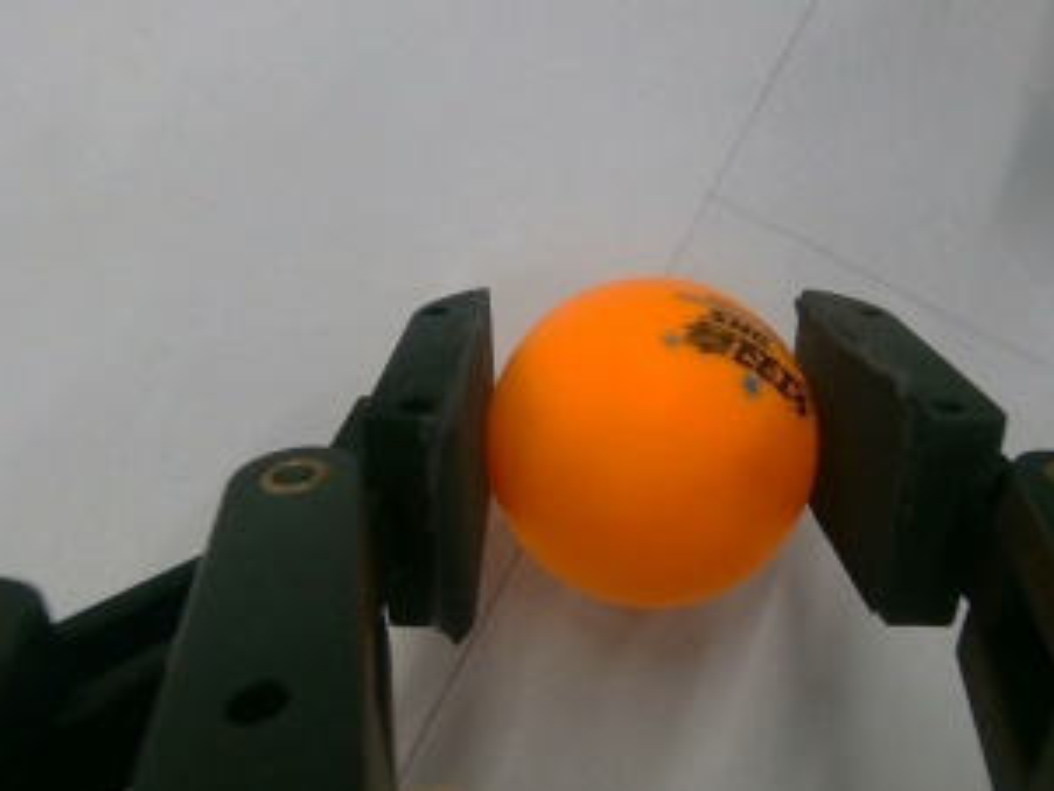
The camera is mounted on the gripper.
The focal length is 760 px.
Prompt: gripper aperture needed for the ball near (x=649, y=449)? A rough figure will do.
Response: 0.04 m

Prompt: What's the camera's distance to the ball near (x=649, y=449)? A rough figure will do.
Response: 0.08 m

